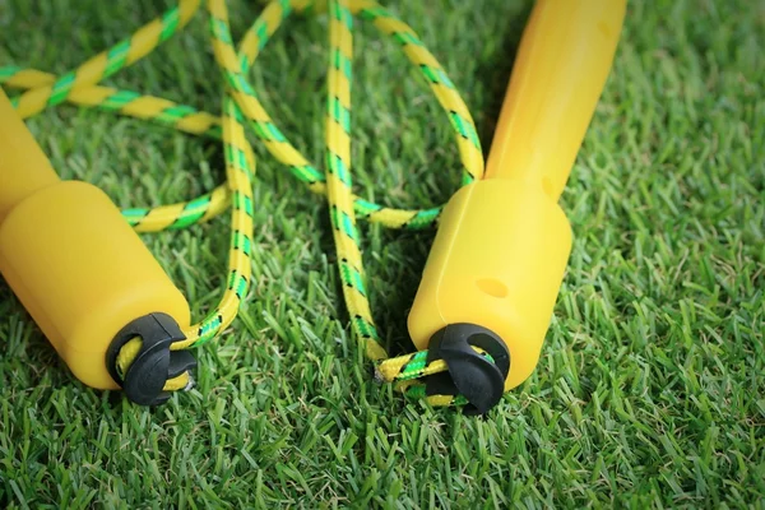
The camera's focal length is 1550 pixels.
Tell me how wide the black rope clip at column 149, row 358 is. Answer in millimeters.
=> 21
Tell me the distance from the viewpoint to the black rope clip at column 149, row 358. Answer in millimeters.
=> 380
